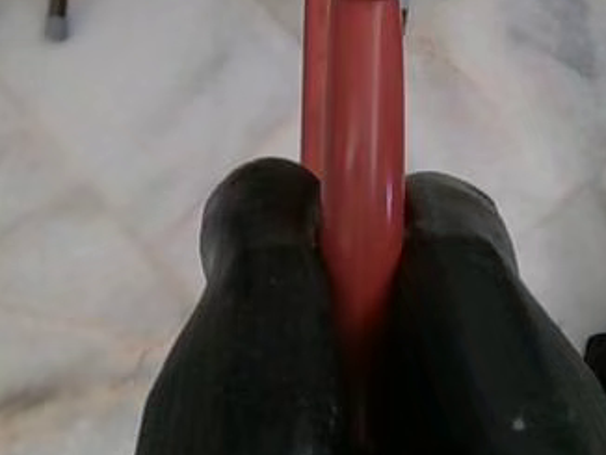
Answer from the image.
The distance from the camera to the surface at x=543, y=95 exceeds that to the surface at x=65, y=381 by 15.8 cm.
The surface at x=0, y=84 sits 79.9 cm from the camera.
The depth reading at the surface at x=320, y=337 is 6.4 cm.
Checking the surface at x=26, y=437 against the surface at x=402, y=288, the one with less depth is the surface at x=402, y=288.
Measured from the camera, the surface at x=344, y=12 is 7.5 cm away.
